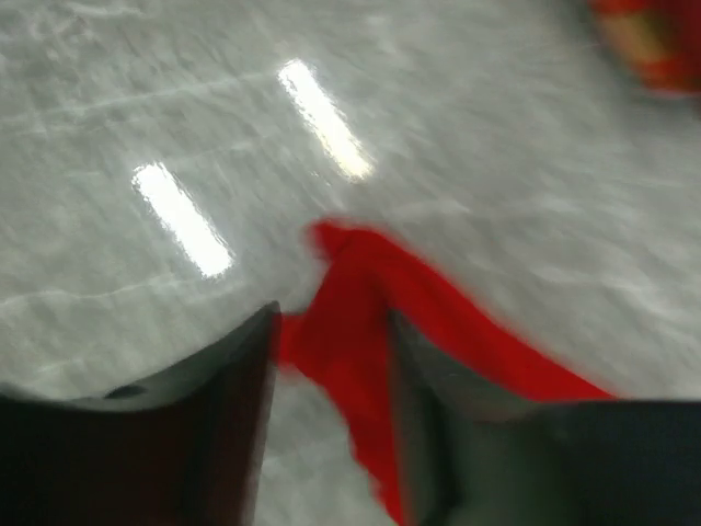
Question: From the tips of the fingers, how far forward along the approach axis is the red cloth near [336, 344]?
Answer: 4.4 cm along the approach axis.

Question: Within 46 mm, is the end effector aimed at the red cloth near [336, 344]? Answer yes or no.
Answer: no

